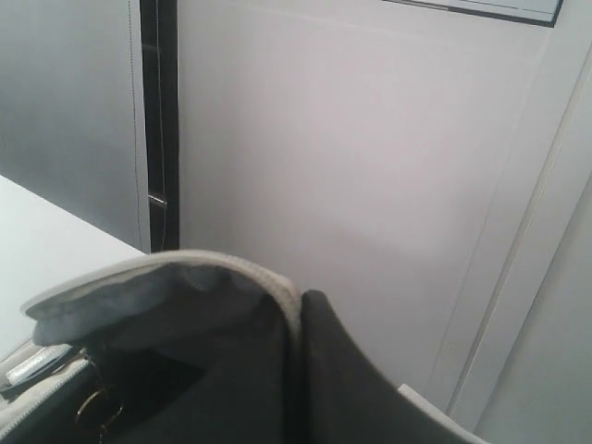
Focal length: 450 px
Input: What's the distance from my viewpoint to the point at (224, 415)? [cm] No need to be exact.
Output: 6cm
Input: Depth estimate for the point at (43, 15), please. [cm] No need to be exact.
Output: 80cm
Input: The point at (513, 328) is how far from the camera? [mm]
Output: 572mm
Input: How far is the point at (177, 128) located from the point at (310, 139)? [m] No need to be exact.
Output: 0.27m
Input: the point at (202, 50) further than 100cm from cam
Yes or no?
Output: No
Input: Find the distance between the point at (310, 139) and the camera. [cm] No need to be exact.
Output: 68cm
